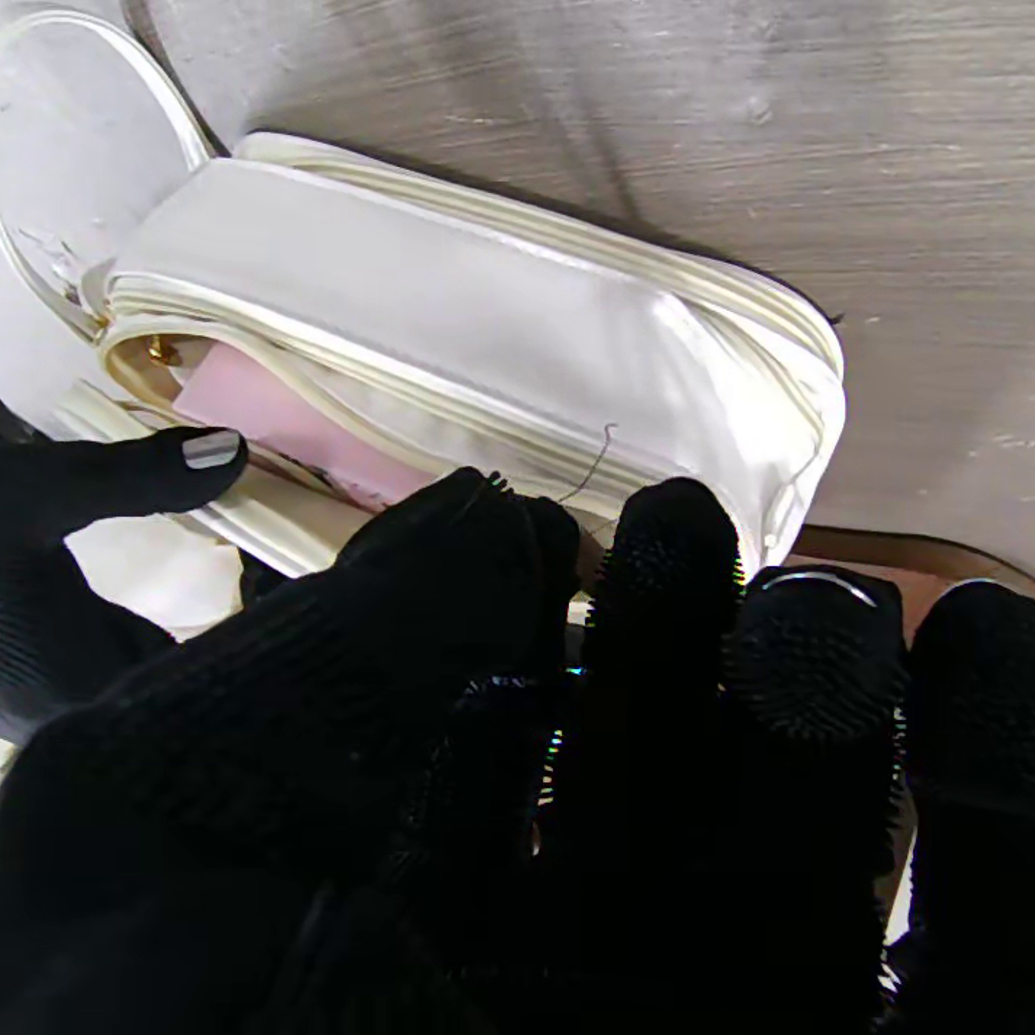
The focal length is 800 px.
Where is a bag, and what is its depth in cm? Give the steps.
Pixel: (455, 328)
Edge pixels: (279, 568), (429, 179)
Apparent span = √((429 - 279)² + (568 - 179)²) = 417 px
Actual span ≈ 13.0 cm
Distance = focal length · actual span / apparent span = 800 · 13.0 / 417 = 24.9 cm
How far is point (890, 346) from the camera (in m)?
0.234
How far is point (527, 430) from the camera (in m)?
0.229
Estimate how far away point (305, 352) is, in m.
0.245
